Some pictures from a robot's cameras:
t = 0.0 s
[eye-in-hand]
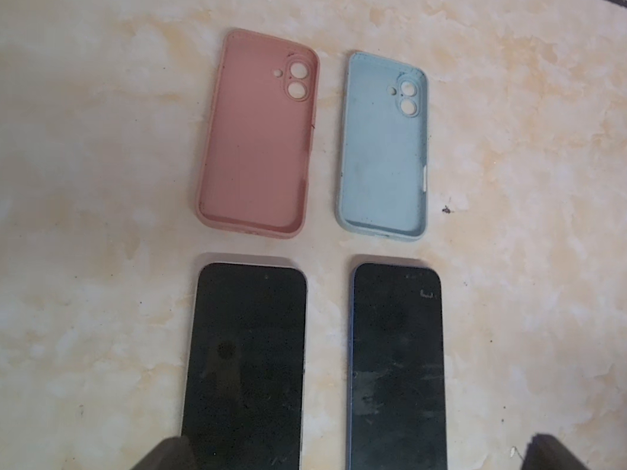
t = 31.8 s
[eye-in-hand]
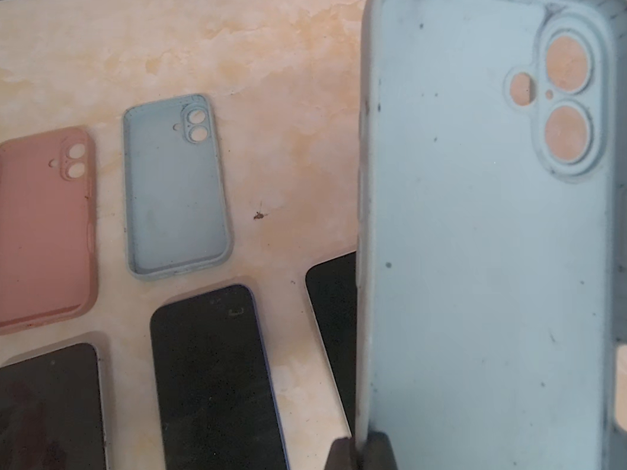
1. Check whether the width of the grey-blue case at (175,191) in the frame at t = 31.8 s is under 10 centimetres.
yes
